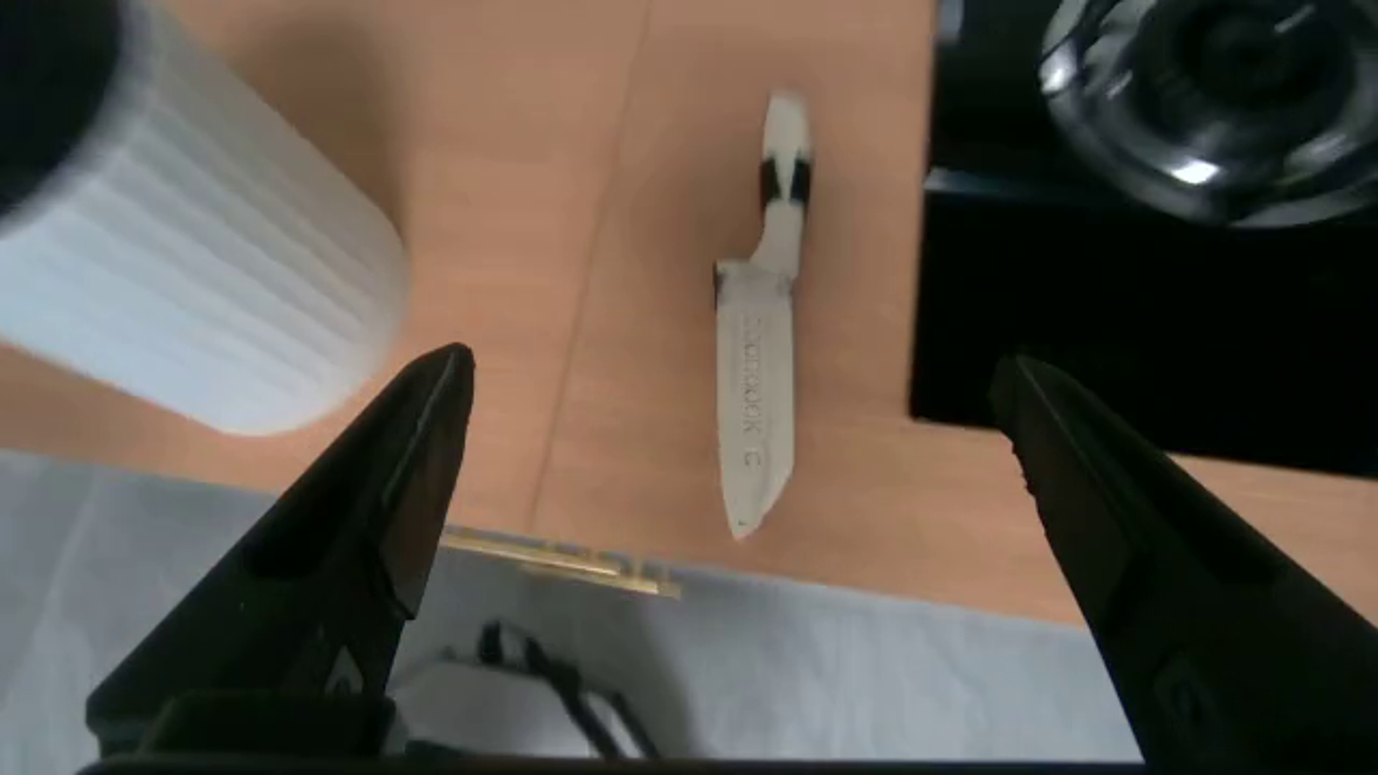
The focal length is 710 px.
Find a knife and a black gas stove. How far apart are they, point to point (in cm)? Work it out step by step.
Knife: pixel (754, 280), depth ≈ 41.0 cm
Black gas stove: pixel (1202, 319), depth ≈ 39.4 cm
Offset across the image ≈ 25.2 cm
Depth offset = 41.0 - 39.4 = 1.6 cm
Distance = sqrt(offset across the image^2 + depth offset^2) = sqrt(25.2^2 + 1.6^2) = 25.3 cm
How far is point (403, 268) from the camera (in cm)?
44.2
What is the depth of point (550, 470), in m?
0.397
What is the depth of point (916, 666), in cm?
106.4
